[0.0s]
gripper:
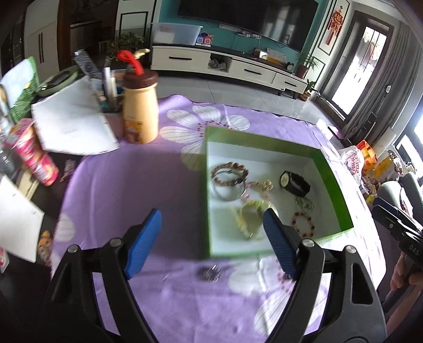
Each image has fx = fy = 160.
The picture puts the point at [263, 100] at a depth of 169.4 centimetres.
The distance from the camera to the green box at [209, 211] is 17.4 centimetres.
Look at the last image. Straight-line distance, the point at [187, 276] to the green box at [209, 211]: 10.2 centimetres.
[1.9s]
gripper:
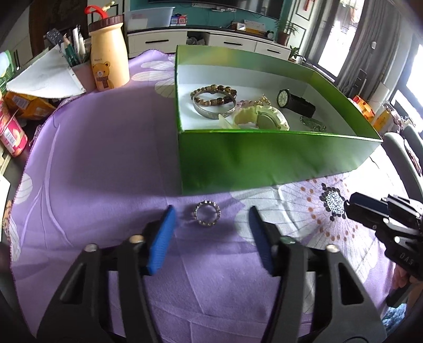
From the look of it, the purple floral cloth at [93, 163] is 13.8 centimetres from the camera.
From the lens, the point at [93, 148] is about 14.9 centimetres away.
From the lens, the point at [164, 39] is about 118.7 centimetres away.
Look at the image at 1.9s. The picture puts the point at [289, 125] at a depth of 21.8 centimetres.
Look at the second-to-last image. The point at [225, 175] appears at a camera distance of 30.1 centimetres.
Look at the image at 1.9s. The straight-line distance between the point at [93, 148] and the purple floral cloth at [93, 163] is 2.5 centimetres.
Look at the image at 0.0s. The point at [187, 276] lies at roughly 18.0 centimetres from the camera.
